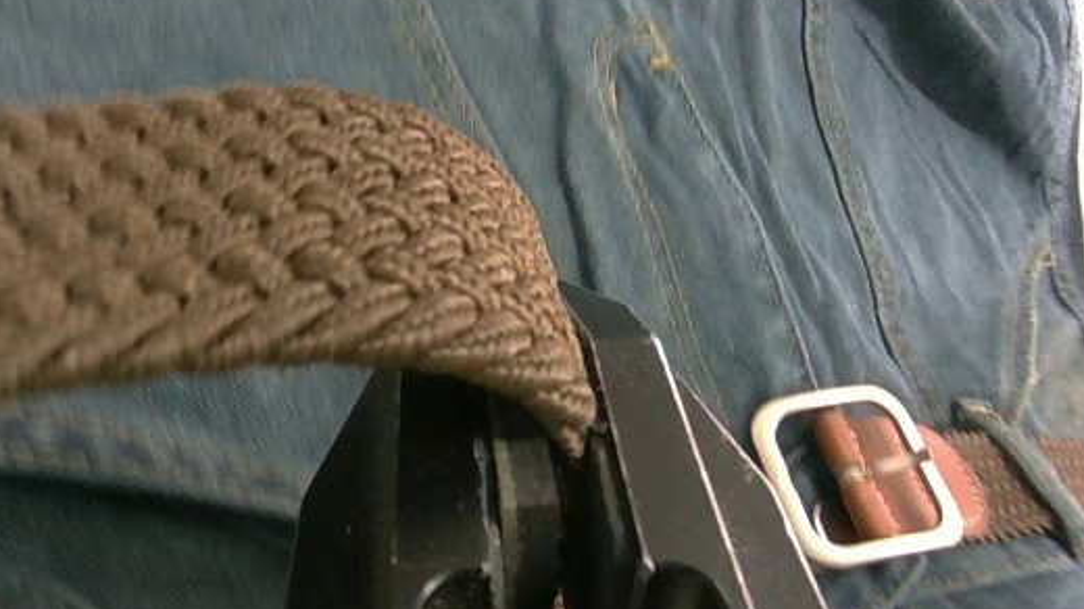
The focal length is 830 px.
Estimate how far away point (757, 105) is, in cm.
28.5
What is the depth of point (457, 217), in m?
0.064
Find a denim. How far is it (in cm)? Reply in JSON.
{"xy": [768, 61], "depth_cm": 29.9}
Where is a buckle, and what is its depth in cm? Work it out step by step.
Location: (949, 530)
Edge pixels: (815, 390), (894, 558)
Apparent span = sqrt((894 - 815)**2 + (558 - 390)**2) = 186 px
Physical span ~ 4.5 cm
Depth = focal length * physical span / apparent span = 830 * 4.5 / 186 = 20.1 cm
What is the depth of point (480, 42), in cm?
22.8
